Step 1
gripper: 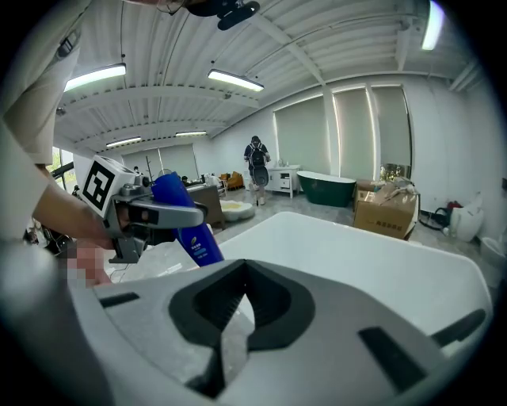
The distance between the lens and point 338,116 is 6.8 feet.
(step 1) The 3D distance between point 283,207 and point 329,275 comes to 6.5 feet.
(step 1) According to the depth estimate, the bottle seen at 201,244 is 0.6 feet from the camera.
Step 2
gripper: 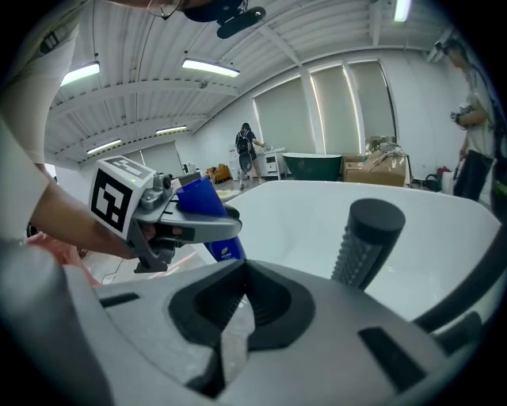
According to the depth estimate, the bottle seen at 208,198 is 0.5 feet from the camera.
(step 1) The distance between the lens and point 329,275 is 2.4 feet.
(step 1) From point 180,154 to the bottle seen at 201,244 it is 21.3 feet.
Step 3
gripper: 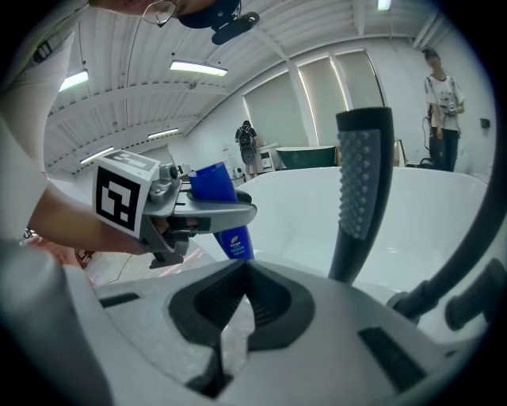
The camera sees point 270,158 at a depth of 9.8 feet.
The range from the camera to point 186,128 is 15.9 feet.
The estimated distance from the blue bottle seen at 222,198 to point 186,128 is 21.5 feet.
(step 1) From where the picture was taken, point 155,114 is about 7.9 feet away.
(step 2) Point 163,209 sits 0.5 feet from the camera.
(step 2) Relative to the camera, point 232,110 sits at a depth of 11.9 feet.
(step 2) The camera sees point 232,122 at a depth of 12.7 feet.
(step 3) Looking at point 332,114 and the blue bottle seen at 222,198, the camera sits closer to the blue bottle seen at 222,198.
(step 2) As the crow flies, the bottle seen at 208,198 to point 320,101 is 11.7 feet.
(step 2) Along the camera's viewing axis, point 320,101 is 6.9 feet out.
